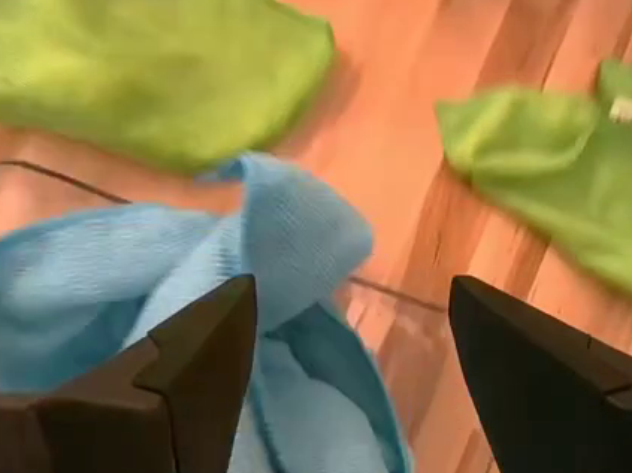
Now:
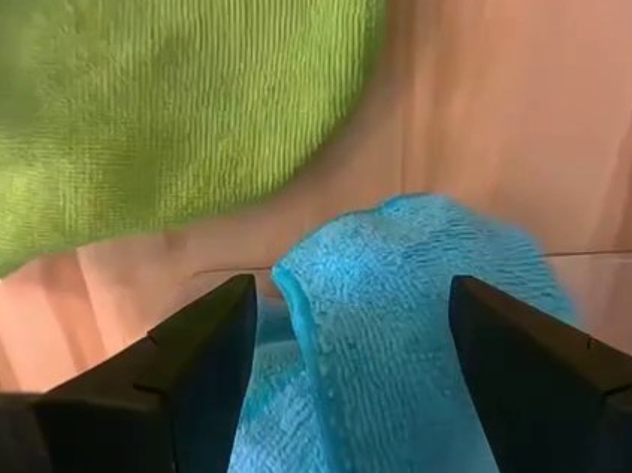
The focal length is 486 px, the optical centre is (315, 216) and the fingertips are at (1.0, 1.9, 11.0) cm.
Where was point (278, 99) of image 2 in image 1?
[234, 114]
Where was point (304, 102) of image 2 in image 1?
[249, 123]
